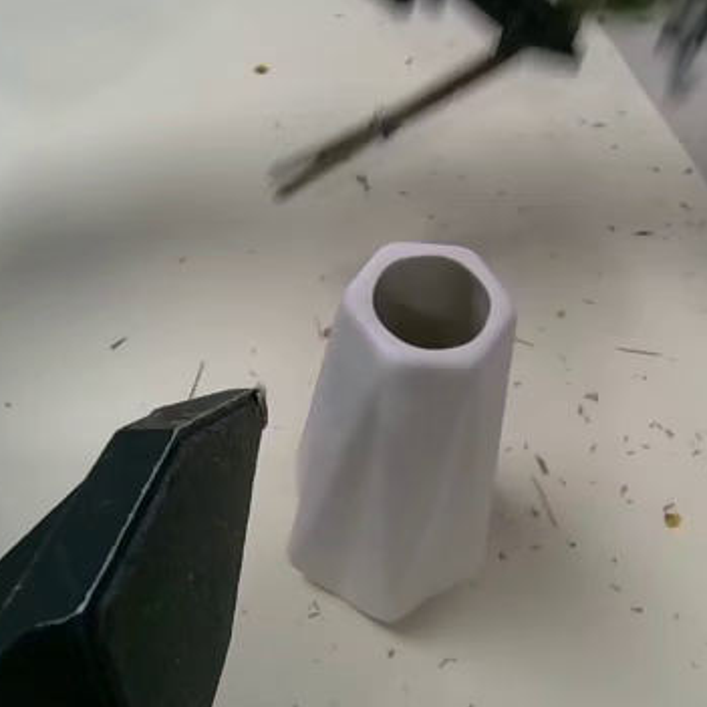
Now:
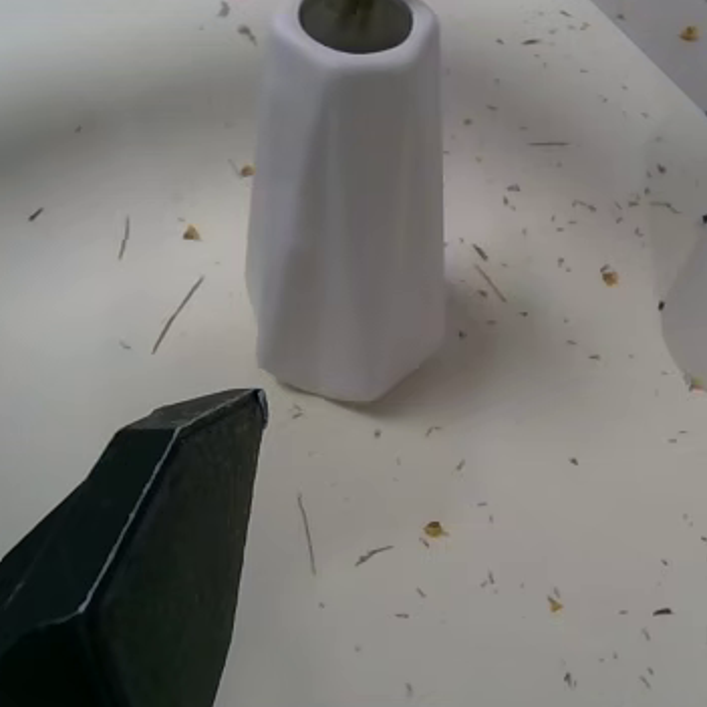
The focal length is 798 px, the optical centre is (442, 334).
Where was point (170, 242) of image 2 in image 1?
hidden
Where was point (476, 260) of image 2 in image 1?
[535, 473]
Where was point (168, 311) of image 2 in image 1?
hidden
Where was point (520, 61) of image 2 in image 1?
[628, 254]
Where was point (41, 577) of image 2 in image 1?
on the gripper
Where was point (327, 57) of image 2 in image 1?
[392, 348]
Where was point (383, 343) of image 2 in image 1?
[412, 576]
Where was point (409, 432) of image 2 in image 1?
[424, 657]
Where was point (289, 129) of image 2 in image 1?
[346, 391]
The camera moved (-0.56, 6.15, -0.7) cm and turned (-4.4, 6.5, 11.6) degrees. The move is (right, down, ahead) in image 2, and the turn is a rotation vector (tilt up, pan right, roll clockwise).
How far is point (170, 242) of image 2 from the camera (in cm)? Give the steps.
In image 1: hidden, so can't triangulate
Depth ≈ 33.6 cm
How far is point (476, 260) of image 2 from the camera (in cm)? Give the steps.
In image 1: (535, 473)
Lens distortion: small
Without the rotation = (535, 473) rotated by (4.4, -6.5, -11.6) degrees = (464, 398)
Disparity in y = 398 - 260 = 138 px
Pixels from centre = 398 - 334 = 64 px
Depth = (focal length * move down - pixels from centre * move ahead) / disparity = (798 * 6.15 - 64 * (-0.7)) / 138 = (4907.7 - (-44.8)) / 138 = 4952.5 / 138 = 35.9 cm
